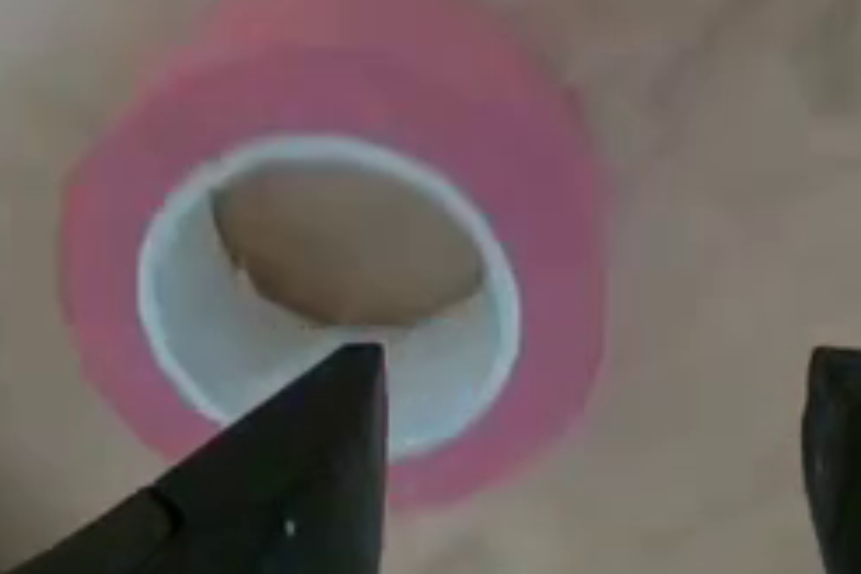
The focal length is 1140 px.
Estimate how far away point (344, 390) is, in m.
0.095
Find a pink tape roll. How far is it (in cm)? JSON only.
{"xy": [351, 68], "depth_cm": 11.8}
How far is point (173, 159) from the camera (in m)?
0.122
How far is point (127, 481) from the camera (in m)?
0.177
